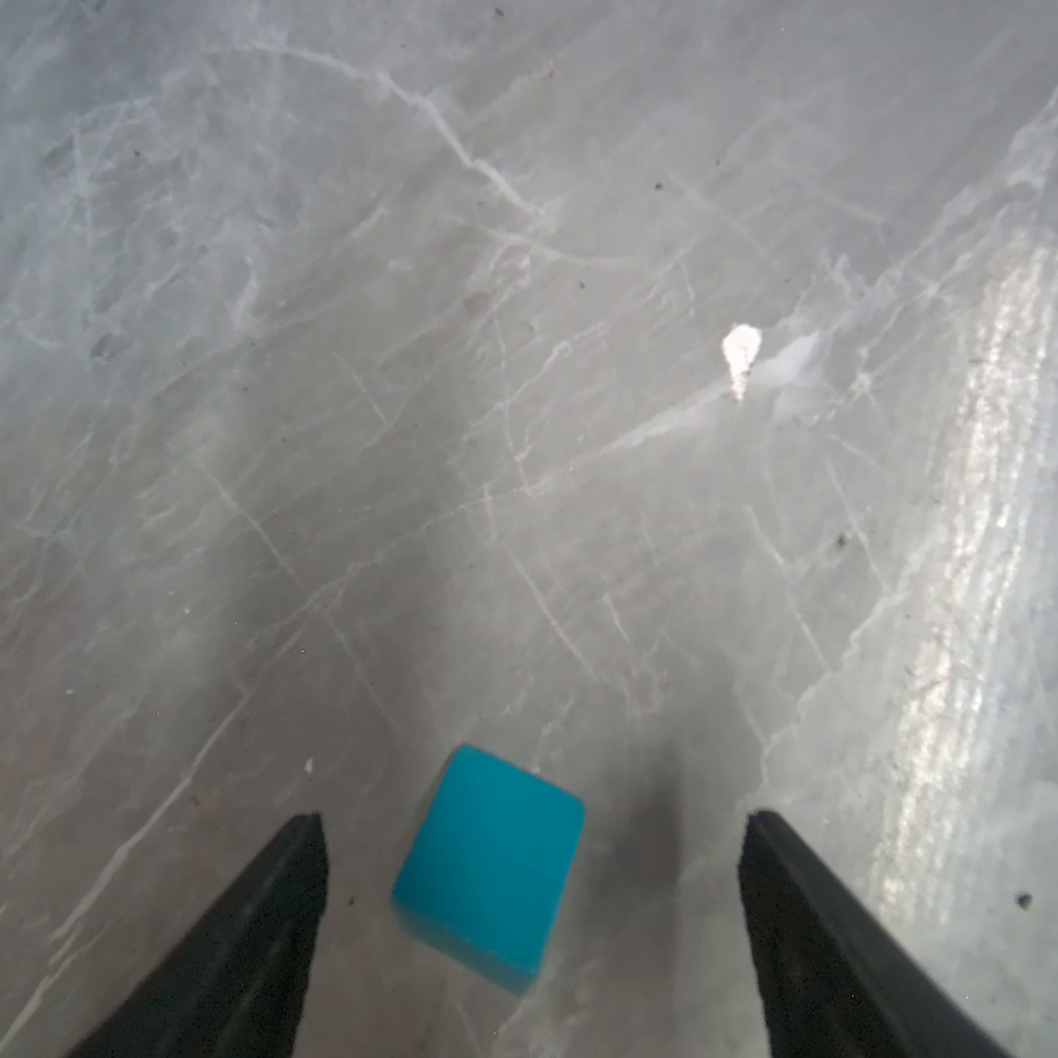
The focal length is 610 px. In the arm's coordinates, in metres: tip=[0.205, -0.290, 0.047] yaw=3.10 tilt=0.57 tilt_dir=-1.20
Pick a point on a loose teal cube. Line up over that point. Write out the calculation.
Loose teal cube: at (492, 864)
Going straight down, the gripper lands at: (571, 768)
Gap right in the image ≈ -0.013 m
Gap up in the image ≈ -0.013 m
Image right, in the arm's axes = (cos(yaw), sin(yaw)) = (cos(3.10), sin(3.10)) = (-0.999, 0.042)
Image up, in the arm's axes = (-sin(yaw), cos(yaw)) = (-0.042, -0.999)
Move = gap right * image right + gap up * image up = -0.013 * (-0.999, 0.042) + (-0.013) * (-0.042, -0.999) = (0.014, 0.012) m
New position = tip + move = (0.205, -0.290) + (0.014, 0.012) = (0.219, -0.278) m
Length of the move = sqrt(0.014^2 + 0.012^2) = 0.018 m
Lined up before the move (within 0.02 m)? 0.018 < 0.02, so yes
